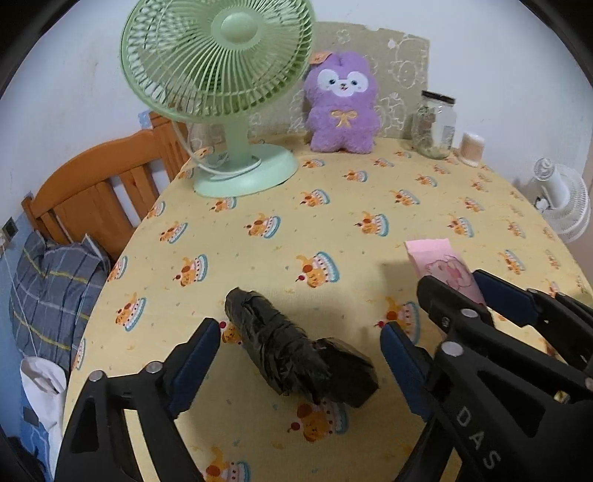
Need depth of point [239, 101] from the camera. I need it in cm. Round it. Digits only. -> 19
The yellow tablecloth at pixel [334, 208] — depth? I need it in cm. Round it. Digits only. -> 26
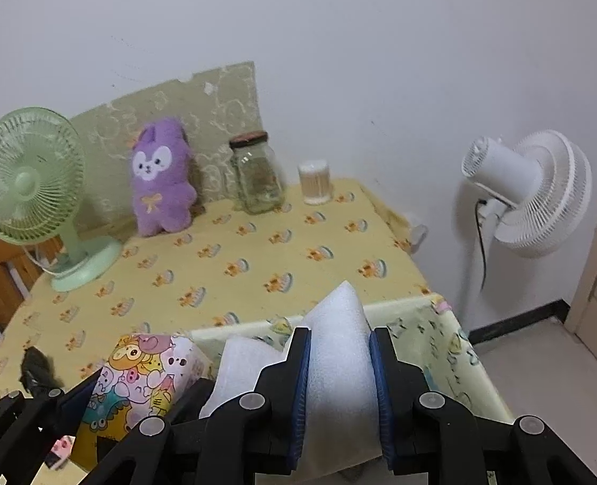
Need depth of the pale yellow fabric bin at pixel [455, 360] from the camera. I need it in cm. Round it. Digits only. -> 16
The white foam sheet at pixel [340, 354] — depth? I need it in cm. Round it. Digits only. -> 10
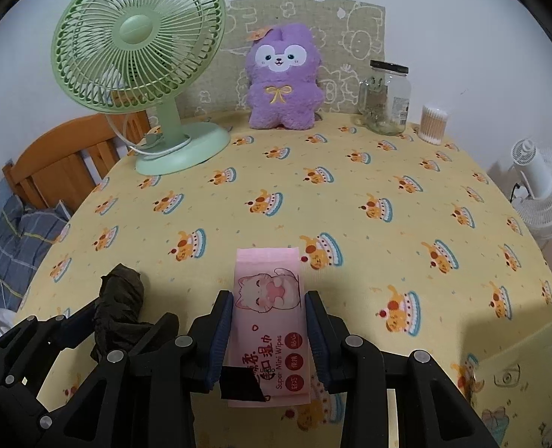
Need depth of the purple plush toy at pixel [283, 79] from the camera. I need it in cm. Round it. Digits only. -> 33
Point [214, 356] — depth? I need it in cm. Round it. Digits only. -> 7
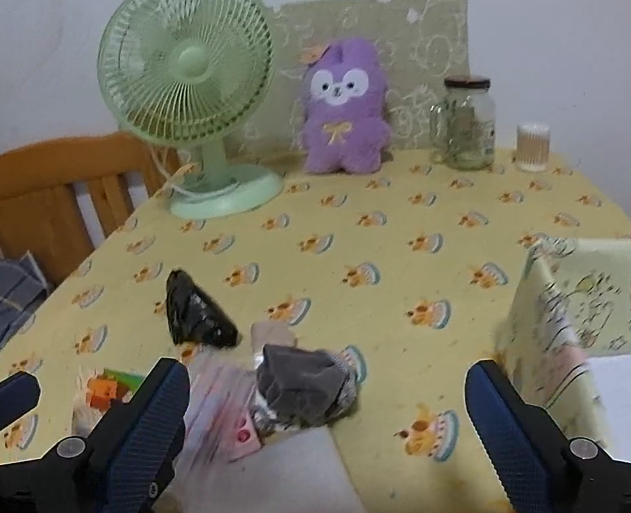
Need depth of point [198, 214] from the camera. I need it in cm. Round it. Digits only. -> 54
Point [320, 192] — depth? I need it in cm. Round it. Digits only. -> 57
